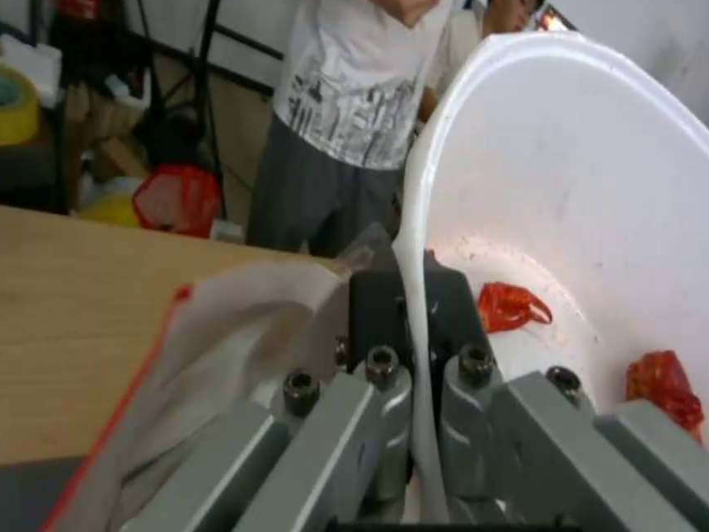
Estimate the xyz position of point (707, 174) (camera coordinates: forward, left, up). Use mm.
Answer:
(197, -180, 35)

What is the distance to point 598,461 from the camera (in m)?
0.068

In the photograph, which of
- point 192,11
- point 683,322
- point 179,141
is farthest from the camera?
point 192,11

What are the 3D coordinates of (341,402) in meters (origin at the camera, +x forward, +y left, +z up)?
(0.087, 0.003, -0.022)

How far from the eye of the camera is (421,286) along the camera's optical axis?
0.392ft

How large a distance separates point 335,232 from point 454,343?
882mm

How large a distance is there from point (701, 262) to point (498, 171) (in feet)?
0.379

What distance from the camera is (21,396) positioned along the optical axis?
0.387 meters

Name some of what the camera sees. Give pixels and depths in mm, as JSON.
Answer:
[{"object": "bowl", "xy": [612, 236], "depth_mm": 224}]

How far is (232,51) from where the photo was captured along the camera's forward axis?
2617mm

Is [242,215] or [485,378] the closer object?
[485,378]

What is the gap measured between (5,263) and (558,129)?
557mm

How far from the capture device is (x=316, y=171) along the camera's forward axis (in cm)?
86.3

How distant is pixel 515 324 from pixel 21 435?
0.430 metres

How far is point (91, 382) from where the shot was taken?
428mm

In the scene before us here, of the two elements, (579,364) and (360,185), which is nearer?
(579,364)

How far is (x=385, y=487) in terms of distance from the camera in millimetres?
103

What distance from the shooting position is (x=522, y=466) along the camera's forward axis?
0.272 feet
